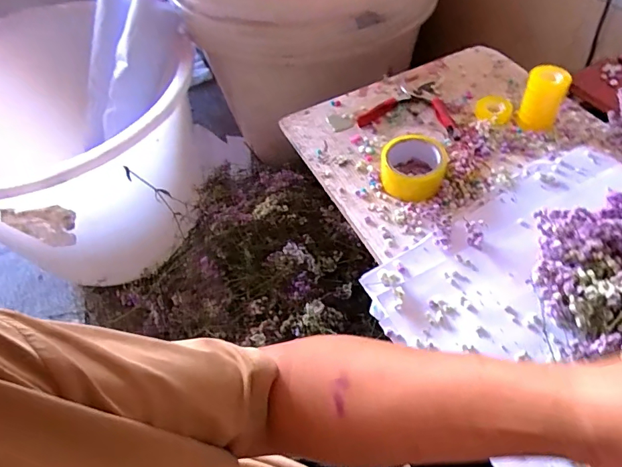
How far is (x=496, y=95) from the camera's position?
824 mm

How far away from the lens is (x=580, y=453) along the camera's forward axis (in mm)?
229

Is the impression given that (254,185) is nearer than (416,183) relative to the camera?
No

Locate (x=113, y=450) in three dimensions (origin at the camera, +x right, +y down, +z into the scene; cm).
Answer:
(-9.8, 10.8, 22.9)

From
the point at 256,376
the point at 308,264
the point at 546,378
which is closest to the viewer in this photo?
the point at 546,378

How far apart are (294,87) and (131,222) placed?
52.8cm

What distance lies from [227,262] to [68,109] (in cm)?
81.0

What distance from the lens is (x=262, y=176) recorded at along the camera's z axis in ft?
3.992

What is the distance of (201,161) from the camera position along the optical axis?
4.471 feet

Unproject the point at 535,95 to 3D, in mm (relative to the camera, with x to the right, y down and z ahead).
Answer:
(365, -225, 726)

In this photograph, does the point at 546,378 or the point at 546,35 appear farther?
the point at 546,35

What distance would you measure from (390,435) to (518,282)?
36.2 cm

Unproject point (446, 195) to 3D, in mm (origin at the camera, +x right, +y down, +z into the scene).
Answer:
(206, -57, 680)

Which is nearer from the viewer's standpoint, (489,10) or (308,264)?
(308,264)

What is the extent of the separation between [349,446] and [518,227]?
0.441 m

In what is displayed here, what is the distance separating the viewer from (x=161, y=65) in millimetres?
1147

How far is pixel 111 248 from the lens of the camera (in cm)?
114.4

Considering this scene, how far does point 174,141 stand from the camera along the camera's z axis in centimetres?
110.0

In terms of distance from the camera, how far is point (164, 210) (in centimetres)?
107.7

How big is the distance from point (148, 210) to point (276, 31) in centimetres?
50.4

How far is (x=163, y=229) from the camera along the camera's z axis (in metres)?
1.134

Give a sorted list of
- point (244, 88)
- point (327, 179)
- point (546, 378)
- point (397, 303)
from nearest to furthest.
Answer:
point (546, 378)
point (397, 303)
point (327, 179)
point (244, 88)

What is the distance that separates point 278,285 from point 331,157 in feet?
1.013
